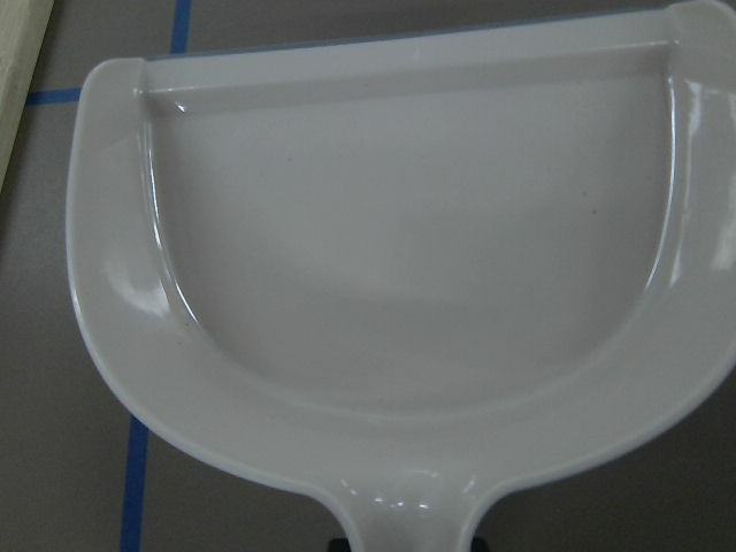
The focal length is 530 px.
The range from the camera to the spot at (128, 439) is 273 mm.
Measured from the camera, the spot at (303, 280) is 226 mm away.
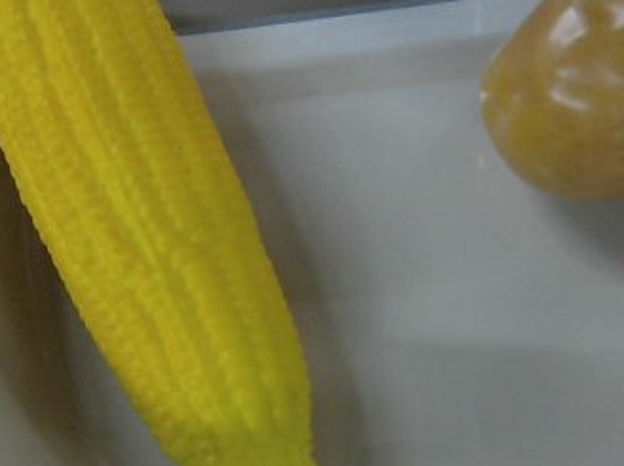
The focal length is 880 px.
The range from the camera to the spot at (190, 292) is 192 mm.
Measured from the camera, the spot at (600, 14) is 183 mm away.
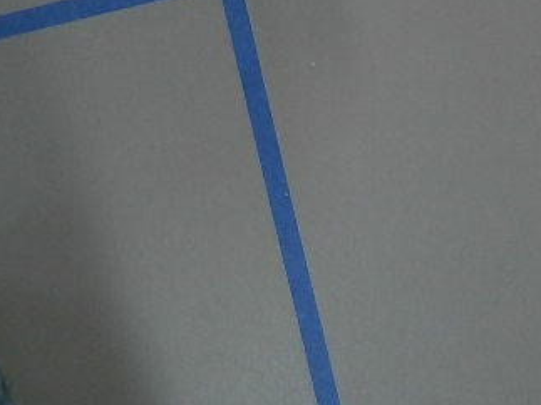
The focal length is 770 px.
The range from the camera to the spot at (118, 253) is 344 mm.
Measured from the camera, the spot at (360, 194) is 351 mm away.
